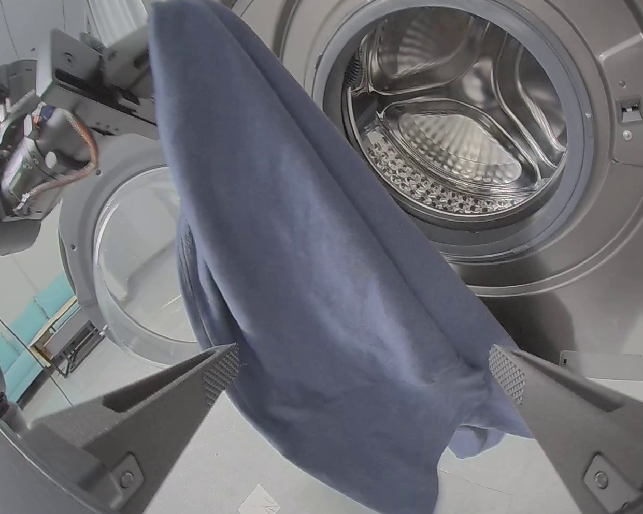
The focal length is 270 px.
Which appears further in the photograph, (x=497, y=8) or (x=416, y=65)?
(x=416, y=65)

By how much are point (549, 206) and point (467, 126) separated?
34.3 centimetres

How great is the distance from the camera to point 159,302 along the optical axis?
42.0 cm

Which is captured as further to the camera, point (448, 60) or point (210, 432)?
point (210, 432)

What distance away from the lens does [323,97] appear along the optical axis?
0.292m

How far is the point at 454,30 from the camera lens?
1.085ft

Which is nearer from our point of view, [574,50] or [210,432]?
[574,50]

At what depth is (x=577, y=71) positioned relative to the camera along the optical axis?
112 millimetres

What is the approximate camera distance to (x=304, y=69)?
28.4cm

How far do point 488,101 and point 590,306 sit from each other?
1.277 ft

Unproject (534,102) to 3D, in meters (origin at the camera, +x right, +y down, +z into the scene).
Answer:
(0.370, -0.260, 0.329)

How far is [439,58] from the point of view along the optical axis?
1.274 ft

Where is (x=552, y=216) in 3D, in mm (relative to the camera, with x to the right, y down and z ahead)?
(227, -33, 206)

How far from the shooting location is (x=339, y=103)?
0.332 meters

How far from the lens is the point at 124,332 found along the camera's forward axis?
0.422 metres

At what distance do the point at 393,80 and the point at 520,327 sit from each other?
1.775ft

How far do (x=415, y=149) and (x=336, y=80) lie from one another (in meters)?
0.348

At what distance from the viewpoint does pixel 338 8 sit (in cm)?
20.1

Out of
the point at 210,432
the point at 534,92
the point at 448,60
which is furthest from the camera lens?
the point at 210,432

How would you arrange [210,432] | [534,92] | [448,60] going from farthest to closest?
[210,432] → [448,60] → [534,92]

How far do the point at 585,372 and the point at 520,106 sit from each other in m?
0.483

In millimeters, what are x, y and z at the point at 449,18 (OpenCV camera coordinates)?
(216, -414, 321)

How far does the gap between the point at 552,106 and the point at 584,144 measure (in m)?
0.299
